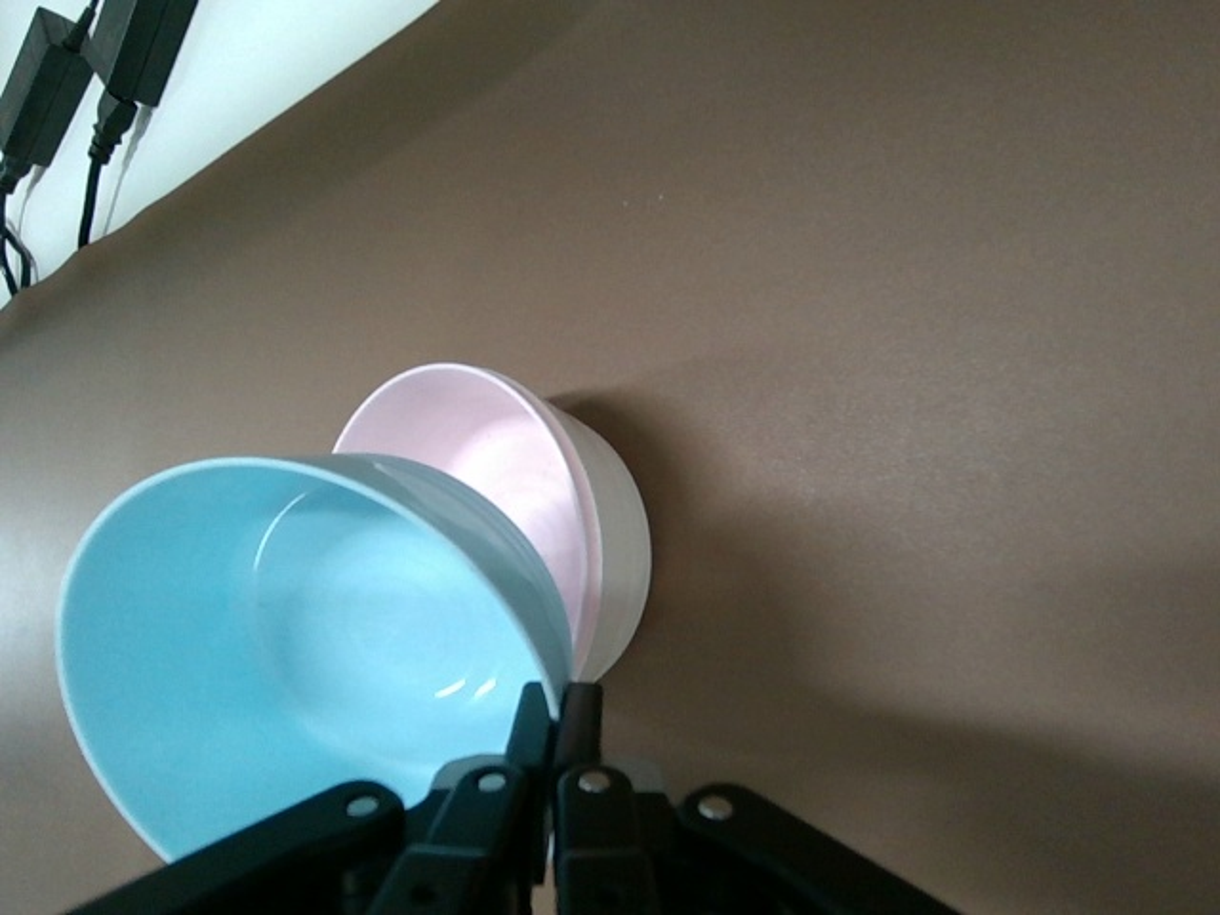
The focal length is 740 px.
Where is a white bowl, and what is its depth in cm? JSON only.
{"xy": [624, 549], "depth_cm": 22.4}
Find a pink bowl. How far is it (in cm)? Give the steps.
Location: (487, 448)
Endpoints: (396, 376), (643, 611)
Apparent size = √((643 − 396)² + (611 − 376)²) = 341 px
True size ≈ 10.9 cm
Distance from the camera = focal length × true size / apparent size = 740 × 10.9 / 341 = 23.7 cm
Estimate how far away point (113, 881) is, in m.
0.445
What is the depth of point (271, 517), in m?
0.184
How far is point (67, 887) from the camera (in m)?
0.478
